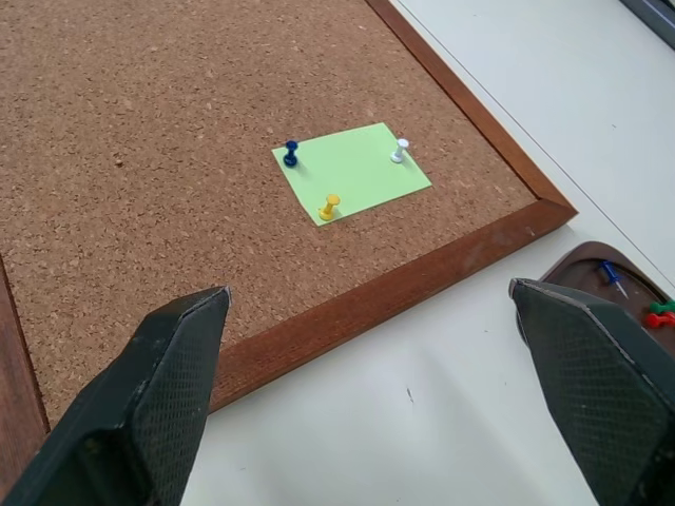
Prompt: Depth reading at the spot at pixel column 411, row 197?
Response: 22.4 centimeters

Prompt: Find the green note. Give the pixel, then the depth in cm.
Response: column 352, row 171, 22.3 centimeters

